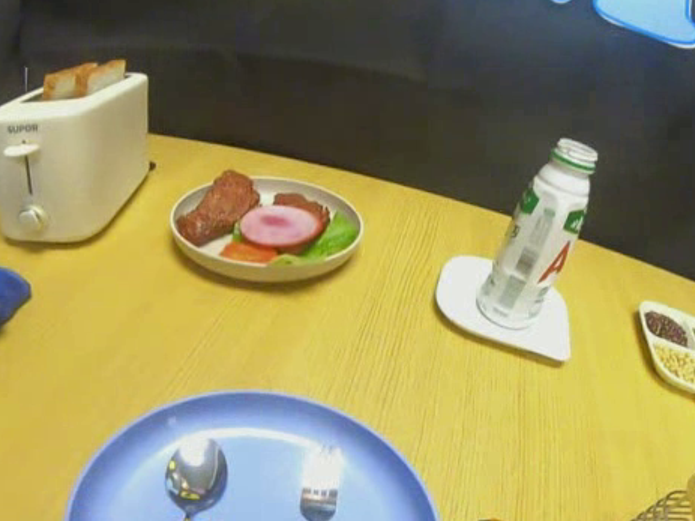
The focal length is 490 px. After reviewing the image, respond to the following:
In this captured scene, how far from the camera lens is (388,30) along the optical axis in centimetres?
62.4

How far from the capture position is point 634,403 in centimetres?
37.8

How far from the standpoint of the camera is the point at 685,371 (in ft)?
1.357

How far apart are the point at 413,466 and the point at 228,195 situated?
39.2 cm

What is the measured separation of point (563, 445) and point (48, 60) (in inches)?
44.94

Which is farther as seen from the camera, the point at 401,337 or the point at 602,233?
the point at 602,233

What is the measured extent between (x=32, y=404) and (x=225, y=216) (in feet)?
0.995

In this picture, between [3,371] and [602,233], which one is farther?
[602,233]

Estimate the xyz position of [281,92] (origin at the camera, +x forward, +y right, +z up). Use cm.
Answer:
(72.4, -10.2, 30.3)

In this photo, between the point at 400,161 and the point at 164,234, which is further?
the point at 400,161

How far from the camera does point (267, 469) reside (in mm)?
266

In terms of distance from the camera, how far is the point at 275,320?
41.8 cm

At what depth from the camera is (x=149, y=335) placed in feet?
1.227

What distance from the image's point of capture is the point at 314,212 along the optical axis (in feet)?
1.851

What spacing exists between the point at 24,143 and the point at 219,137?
0.421 meters

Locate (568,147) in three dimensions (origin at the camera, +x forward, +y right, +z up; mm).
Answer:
(386, 186, 118)

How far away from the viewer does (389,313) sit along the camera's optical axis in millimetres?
453
